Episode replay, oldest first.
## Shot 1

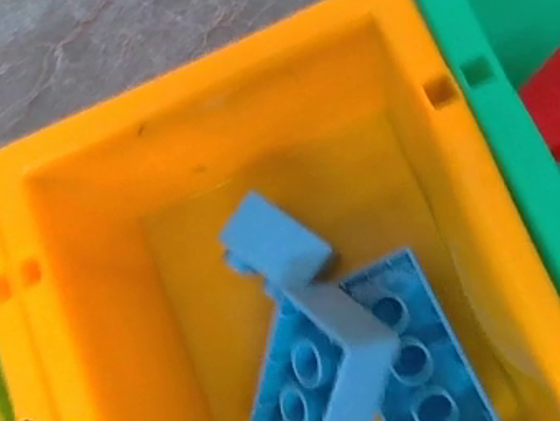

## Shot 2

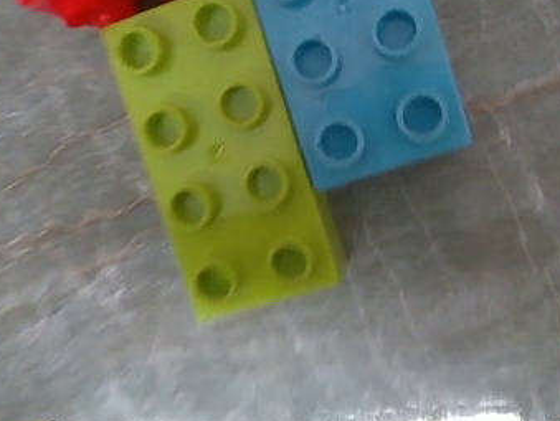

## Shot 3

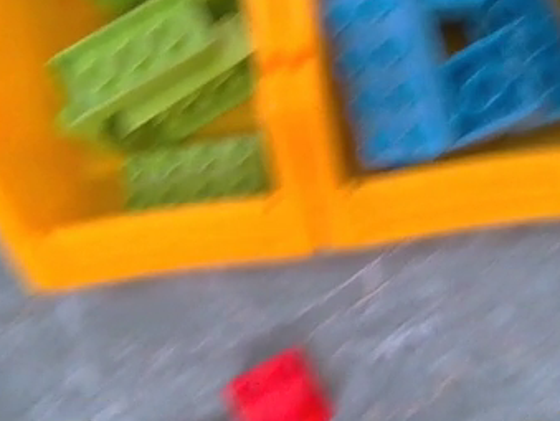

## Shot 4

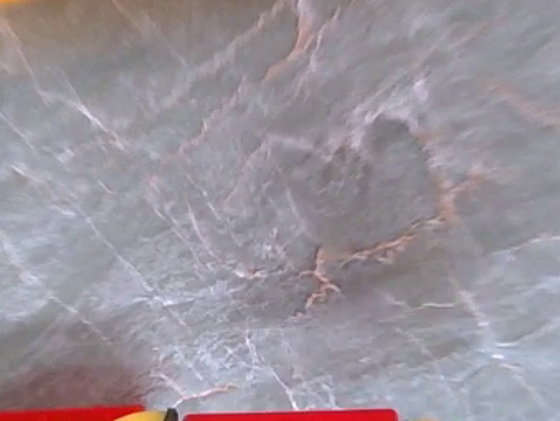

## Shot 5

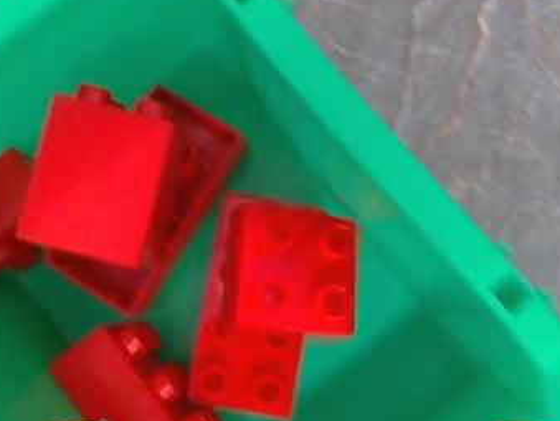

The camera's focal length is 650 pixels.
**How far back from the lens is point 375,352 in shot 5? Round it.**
~0.21m

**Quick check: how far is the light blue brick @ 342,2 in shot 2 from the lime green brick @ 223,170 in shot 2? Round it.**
~0.04m

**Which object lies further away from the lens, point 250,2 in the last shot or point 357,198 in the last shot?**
Point 357,198 in the last shot

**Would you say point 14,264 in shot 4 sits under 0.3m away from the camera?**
Yes

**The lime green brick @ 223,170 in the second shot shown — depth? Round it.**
~0.13m

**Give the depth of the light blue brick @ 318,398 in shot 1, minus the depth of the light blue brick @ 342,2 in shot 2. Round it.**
0.06m

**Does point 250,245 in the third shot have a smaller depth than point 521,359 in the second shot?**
No

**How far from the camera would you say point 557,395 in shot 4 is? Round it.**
~0.14m

